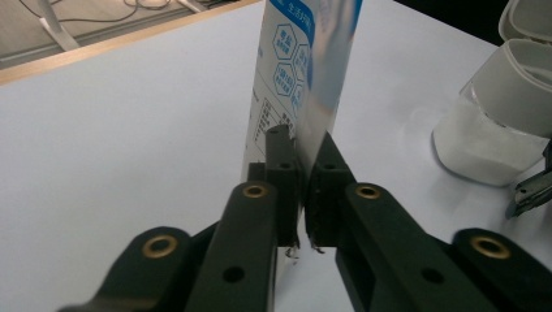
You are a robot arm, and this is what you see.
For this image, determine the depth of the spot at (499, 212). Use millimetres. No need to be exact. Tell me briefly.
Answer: 248 millimetres from the camera.
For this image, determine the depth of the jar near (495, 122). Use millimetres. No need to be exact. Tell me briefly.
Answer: 221 millimetres from the camera.
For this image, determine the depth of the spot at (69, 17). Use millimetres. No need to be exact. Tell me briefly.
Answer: 1495 millimetres from the camera.
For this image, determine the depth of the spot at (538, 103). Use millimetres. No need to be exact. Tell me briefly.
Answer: 197 millimetres from the camera.
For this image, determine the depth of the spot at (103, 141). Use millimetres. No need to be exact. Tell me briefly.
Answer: 234 millimetres from the camera.
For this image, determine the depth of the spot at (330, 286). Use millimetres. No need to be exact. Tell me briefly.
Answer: 187 millimetres from the camera.
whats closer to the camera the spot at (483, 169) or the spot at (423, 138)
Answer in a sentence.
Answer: I'd say the spot at (483, 169).
